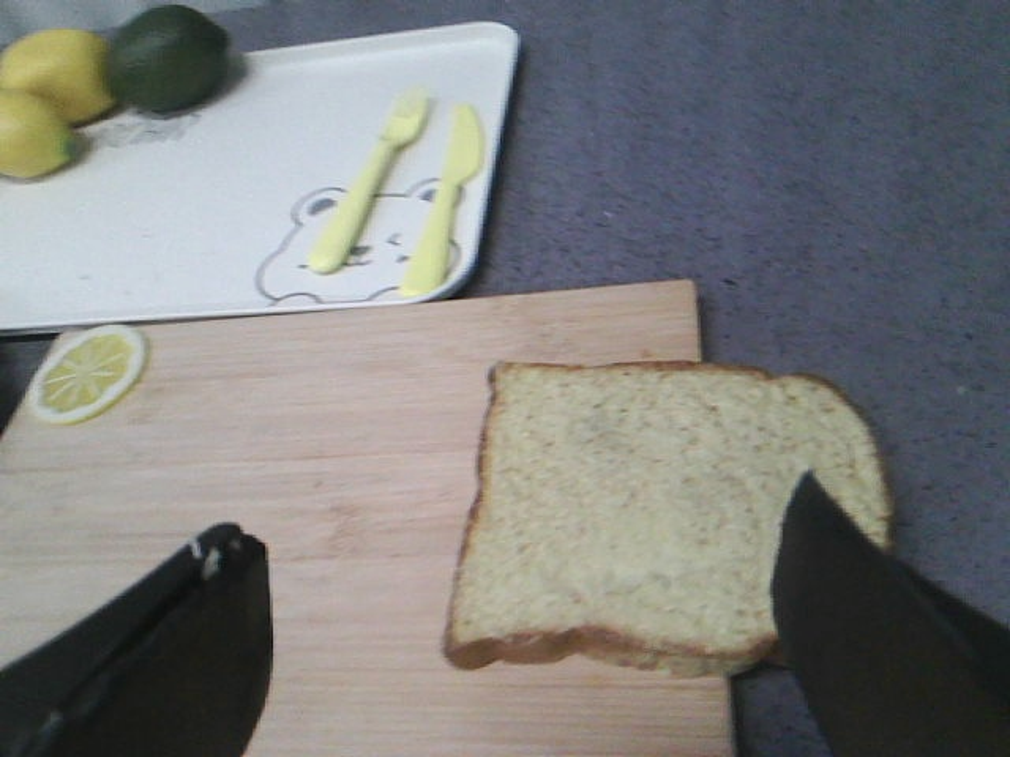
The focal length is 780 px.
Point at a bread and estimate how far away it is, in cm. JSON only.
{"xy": [639, 480], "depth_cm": 27.8}
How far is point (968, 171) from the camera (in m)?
0.381
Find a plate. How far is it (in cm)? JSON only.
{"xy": [191, 213], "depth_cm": 48.4}
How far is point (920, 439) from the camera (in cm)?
30.0
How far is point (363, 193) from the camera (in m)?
0.448
